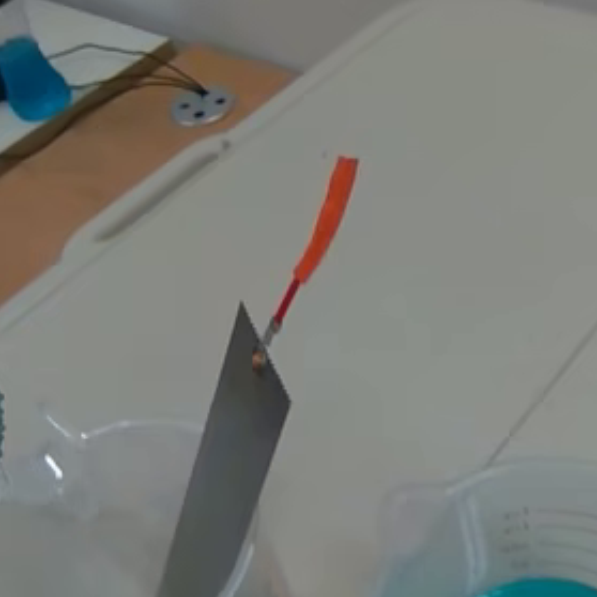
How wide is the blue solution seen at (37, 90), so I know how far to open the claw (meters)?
I'd estimate 0.060 m.
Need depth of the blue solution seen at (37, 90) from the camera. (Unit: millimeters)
Around 946 mm.
